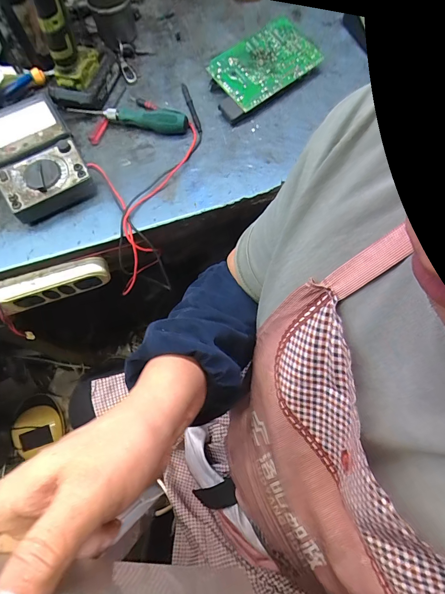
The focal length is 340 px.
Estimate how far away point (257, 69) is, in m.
0.502
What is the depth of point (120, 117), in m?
0.479
